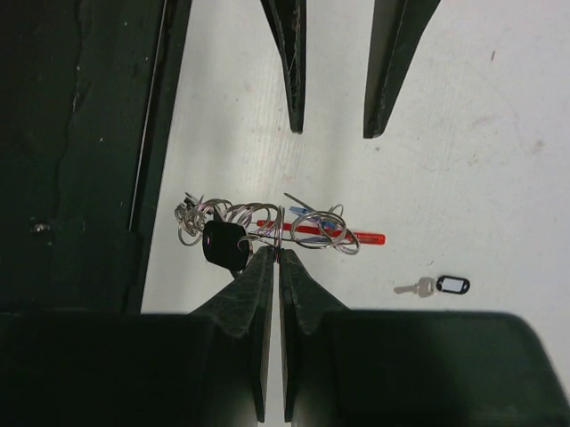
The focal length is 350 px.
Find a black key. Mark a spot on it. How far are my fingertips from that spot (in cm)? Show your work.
Where the fingertips would meet: pixel (276, 256), depth ≈ 14.9 cm
Black key: pixel (224, 251), depth ≈ 17.0 cm
Ahead = object depth - fingertip depth = 17.0 - 14.9 = 2.1 cm
Right of the fingertips ≈ -2.5 cm
Down from the fingertips ≈ 0.0 cm
Distance = √(ahead² + right² + down²) = √(2.1² + (-2.5)² + 0.0²) = 3.3 cm
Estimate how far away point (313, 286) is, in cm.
9.9
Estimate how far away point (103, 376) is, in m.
0.030
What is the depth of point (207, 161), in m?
0.357
